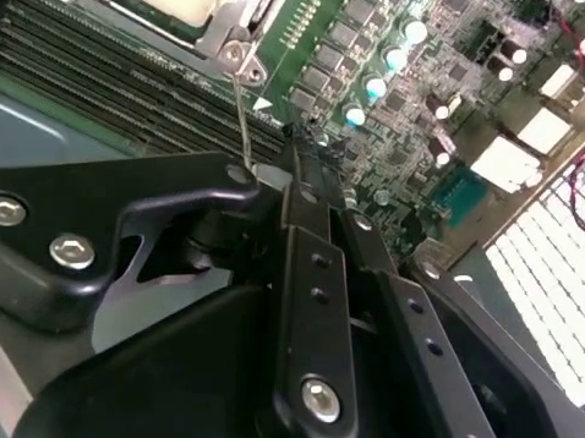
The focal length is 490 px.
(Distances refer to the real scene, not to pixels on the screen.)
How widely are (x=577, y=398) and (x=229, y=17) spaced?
0.172m

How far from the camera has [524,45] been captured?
19.6 centimetres

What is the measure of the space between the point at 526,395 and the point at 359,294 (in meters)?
0.035

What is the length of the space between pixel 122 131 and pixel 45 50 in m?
0.045

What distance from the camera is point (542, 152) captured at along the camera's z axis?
19.3cm

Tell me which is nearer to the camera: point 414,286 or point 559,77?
point 414,286

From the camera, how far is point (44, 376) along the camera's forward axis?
0.212 feet

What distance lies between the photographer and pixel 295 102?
20.0 centimetres

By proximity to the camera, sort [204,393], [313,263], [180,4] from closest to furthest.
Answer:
[204,393], [313,263], [180,4]

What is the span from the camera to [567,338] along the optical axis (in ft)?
0.521

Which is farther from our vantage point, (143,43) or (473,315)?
(143,43)

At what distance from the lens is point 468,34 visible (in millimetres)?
194

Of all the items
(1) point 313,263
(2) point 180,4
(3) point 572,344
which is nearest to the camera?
(1) point 313,263

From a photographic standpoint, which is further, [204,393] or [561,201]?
[561,201]

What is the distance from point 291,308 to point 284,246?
0.020 meters

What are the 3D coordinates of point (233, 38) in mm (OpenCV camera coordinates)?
(-24, -72, 189)

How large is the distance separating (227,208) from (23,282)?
0.158 feet

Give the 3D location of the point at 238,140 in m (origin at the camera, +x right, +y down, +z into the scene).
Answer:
(-0.024, -0.035, 0.216)

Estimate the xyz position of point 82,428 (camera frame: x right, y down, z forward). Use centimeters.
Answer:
(-2.3, 2.3, 5.3)

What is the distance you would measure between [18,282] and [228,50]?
0.477ft

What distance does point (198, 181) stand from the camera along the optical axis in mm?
102

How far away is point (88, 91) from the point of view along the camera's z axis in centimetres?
20.2

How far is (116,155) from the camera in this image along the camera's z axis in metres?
0.218
